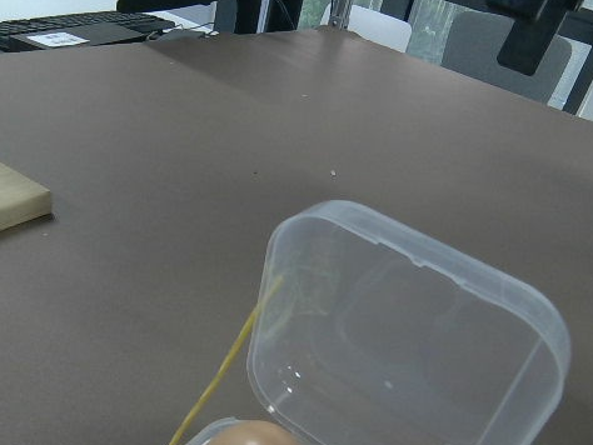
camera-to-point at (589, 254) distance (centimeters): 56
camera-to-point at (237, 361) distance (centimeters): 32
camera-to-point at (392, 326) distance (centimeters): 19
